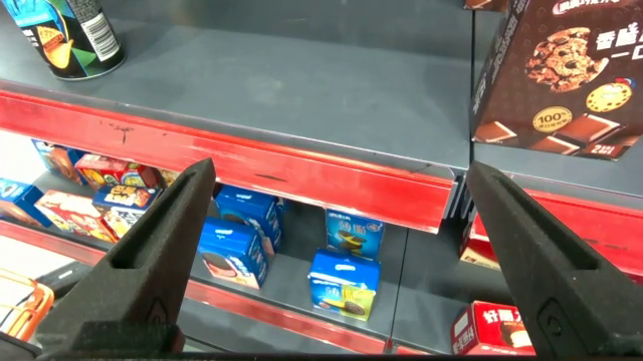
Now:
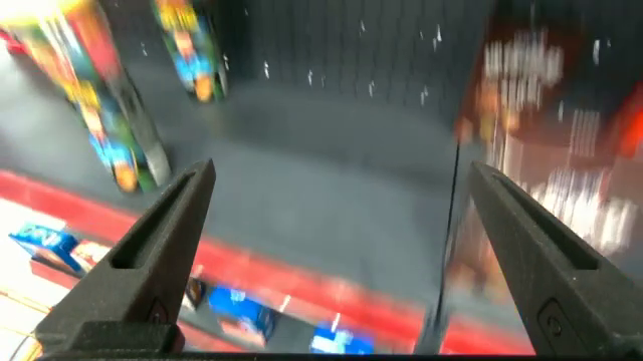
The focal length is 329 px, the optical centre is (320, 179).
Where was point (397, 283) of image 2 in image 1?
[414, 143]
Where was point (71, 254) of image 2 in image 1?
[36, 205]
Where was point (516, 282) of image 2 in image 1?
on the gripper
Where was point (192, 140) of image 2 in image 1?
[150, 28]
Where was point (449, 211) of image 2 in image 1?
[472, 72]
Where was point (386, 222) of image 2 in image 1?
[394, 86]
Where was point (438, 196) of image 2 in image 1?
[456, 59]
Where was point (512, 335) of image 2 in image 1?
[573, 187]
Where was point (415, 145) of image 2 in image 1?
[422, 17]
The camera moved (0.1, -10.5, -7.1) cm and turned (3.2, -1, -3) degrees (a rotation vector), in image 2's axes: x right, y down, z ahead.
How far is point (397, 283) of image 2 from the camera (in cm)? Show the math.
In image 1: (414, 143)
Lens distortion: small
Corrected for the turn = (414, 143) rotated by (-3.2, 1, 3) degrees = (421, 166)
Shift in y = 166 − 283 = -117 px
Pixels from centre = 166 − 179 = -13 px
Depth = (focal length × move down − pixels from centre × move ahead) / shift = (329 × (-10.5) − (-13) × (-7.1)) / (-117) = (-3454.5 − 92.3) / (-117) = -3546.8 / (-117) = 30.3 cm
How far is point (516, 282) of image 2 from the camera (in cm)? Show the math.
In image 1: it moves with the camera, so can't triangulate
Estimated depth ≈ 9.2 cm
